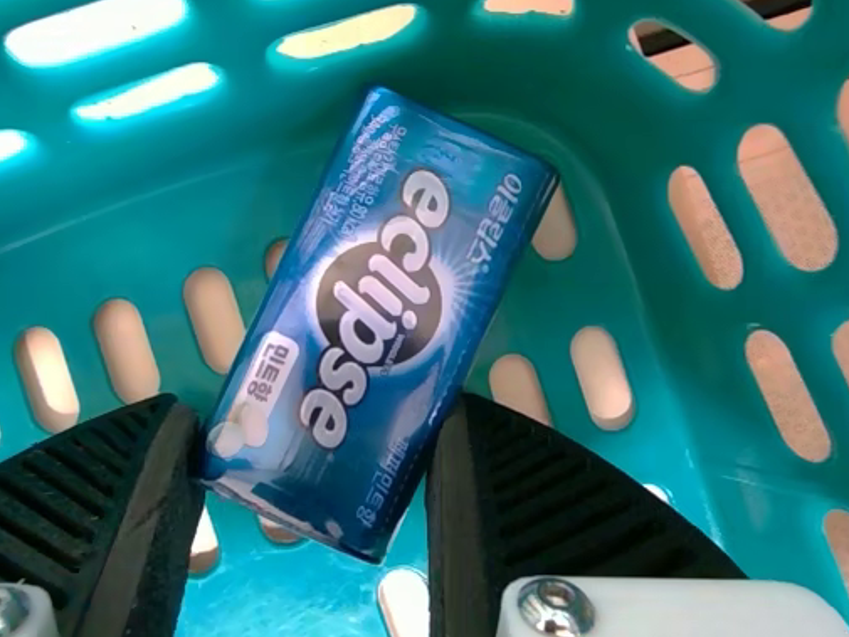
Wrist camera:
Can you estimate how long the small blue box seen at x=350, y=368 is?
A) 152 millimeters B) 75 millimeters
B)
